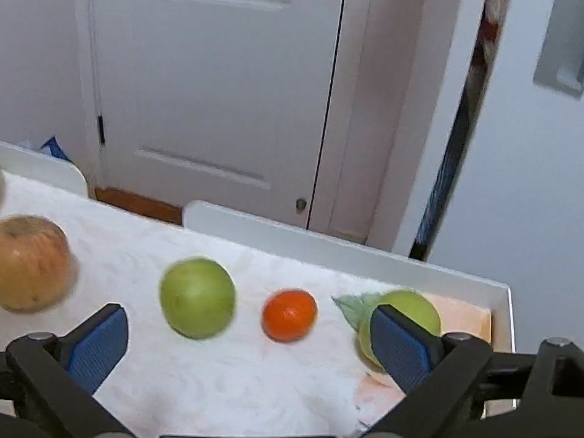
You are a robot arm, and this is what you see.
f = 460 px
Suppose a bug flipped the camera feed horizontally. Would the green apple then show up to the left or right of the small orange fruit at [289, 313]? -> Right
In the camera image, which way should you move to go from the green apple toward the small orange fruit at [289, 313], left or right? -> Right
